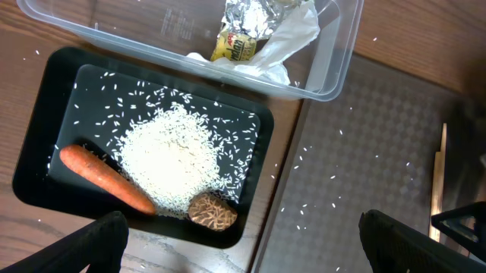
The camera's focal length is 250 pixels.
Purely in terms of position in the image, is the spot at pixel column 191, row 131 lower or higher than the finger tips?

Higher.

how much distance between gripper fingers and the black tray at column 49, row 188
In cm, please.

33.6 cm.

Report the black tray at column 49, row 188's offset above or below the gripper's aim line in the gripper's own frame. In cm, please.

Down: 12.7 cm.

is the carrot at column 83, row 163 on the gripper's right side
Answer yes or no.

No.

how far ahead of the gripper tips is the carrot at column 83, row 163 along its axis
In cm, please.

18.1 cm.

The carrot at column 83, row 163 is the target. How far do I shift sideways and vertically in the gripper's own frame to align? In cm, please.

Left: 19.5 cm; down: 8.8 cm.

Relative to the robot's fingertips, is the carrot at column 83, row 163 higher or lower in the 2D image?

Higher.

